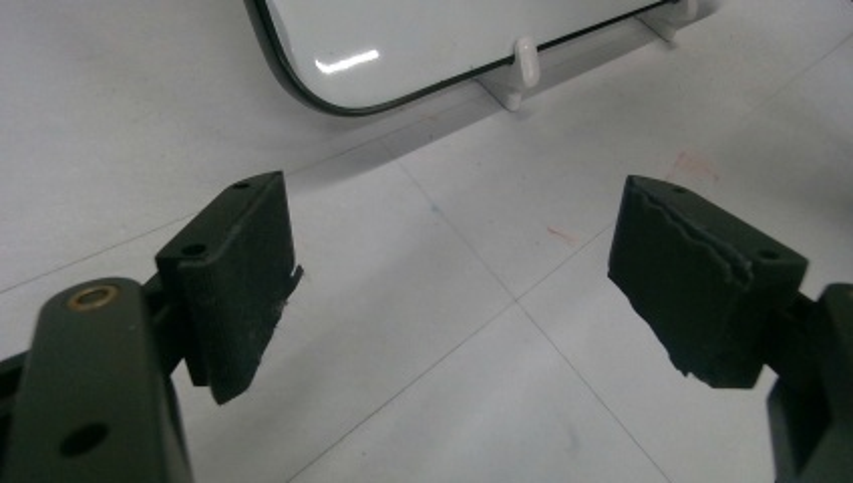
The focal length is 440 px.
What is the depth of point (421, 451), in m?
0.135
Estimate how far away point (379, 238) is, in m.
0.170
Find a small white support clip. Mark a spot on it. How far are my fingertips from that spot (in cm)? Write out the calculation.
Where the fingertips would meet: pixel (445, 222), depth ≈ 10.8 cm
Small white support clip: pixel (509, 79), depth ≈ 21.5 cm
Ahead = object depth - fingertip depth = 21.5 - 10.8 = 10.7 cm
Right of the fingertips ≈ 3.6 cm
Down from the fingertips ≈ -7.5 cm
Distance = sqrt(ahead^2 + right^2 + down^2) = sqrt(10.7^2 + 3.6^2 + (-7.5)^2) = 13.6 cm
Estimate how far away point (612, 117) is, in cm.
24.8
